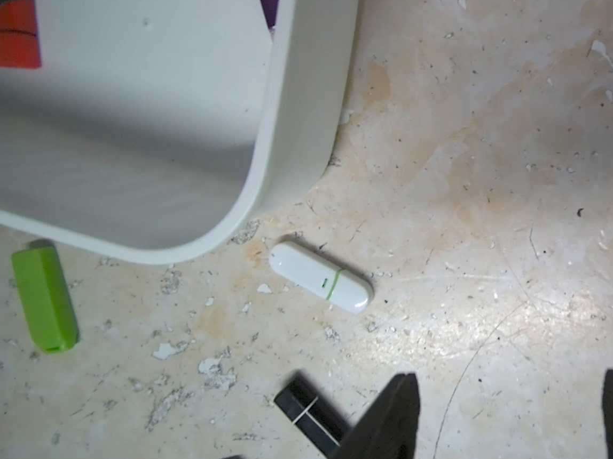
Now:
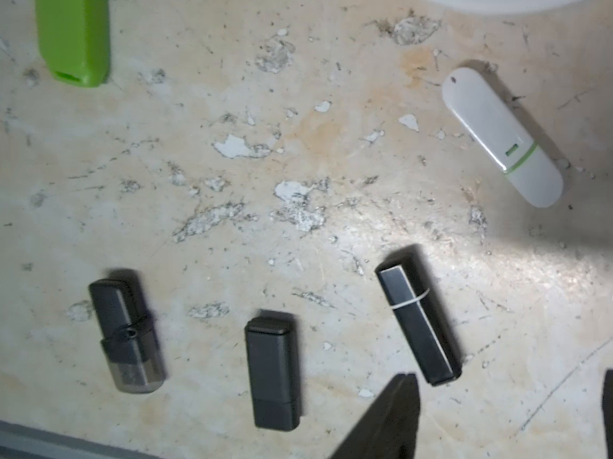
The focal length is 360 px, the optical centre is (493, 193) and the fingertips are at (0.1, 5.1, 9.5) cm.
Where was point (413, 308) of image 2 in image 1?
[306, 418]
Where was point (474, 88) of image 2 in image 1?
[287, 254]
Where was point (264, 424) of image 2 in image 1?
out of view
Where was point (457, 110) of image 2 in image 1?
[282, 272]
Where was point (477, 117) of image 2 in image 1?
[295, 271]
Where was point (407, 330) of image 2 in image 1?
[310, 437]
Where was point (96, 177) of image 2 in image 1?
[88, 407]
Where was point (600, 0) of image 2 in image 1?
[344, 167]
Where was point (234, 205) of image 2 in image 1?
[176, 390]
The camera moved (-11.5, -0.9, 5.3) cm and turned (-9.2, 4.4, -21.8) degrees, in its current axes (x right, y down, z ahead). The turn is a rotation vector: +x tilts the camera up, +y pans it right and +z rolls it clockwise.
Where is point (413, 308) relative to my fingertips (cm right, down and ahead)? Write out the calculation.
Same point in image 1: (306, 418)
Lens distortion: small
With the camera's turn undone = (306, 418) rotated by (9.2, -4.4, 21.8) degrees = (224, 268)
Disparity in x = 224 - 413 = -189 px
Pixels from centre = 224 - 493 = -269 px
Depth = (focal length * move right - pixels from centre * move ahead) / disparity = (360 * (-11.5) - (-269) * 5.3) / (-189) = (-4140 - (-1425.7)) / (-189) = -2714.3 / (-189) = 14.4 cm
Right of the camera ~ -3.2 cm
Down from the camera ~ 4.3 cm
From the fingertips = (right, down, depth) - fingertips = (-3.2, 4.3, 14.4) - (0.1, 5.1, 9.5) = (-3.3, -0.8, 4.9) cm
Between the fingers? no
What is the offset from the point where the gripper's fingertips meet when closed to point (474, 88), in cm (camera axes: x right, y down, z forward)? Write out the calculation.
Same point in image 1: (287, 254)
Lens distortion: small
With the camera's turn undone = (287, 254) rotated by (9.2, -4.4, 21.8) degrees = (251, 108)
Disparity in x = 251 - 474 = -223 px
Pixels from centre = 251 - 493 = -242 px
Depth = (focal length * move right - pixels from centre * move ahead) / disparity = (360 * (-11.5) - (-242) * 5.3) / (-223) = (-4140 - (-1282.6)) / (-223) = -2857.4 / (-223) = 12.8 cm
Right of the camera ~ -0.7 cm
Down from the camera ~ -3.5 cm
From the fingertips = (right, down, depth) - fingertips = (-0.7, -3.5, 12.8) - (0.1, 5.1, 9.5) = (-0.8, -8.6, 3.3) cm
Between the fingers? no
